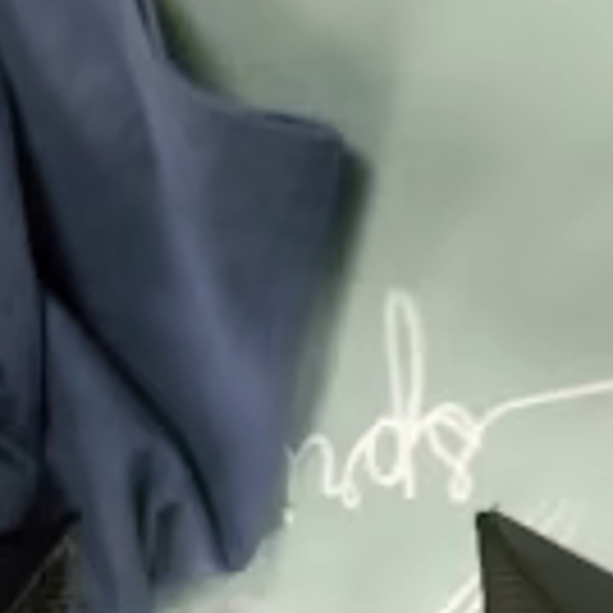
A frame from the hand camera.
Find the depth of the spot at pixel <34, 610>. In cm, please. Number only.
16.2

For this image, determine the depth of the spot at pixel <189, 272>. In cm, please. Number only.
24.4

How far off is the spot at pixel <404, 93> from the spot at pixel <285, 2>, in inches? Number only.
1.2

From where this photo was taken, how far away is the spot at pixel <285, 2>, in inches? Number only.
8.2

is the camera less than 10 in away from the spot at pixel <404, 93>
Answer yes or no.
yes

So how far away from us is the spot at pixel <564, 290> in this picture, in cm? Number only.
19.6

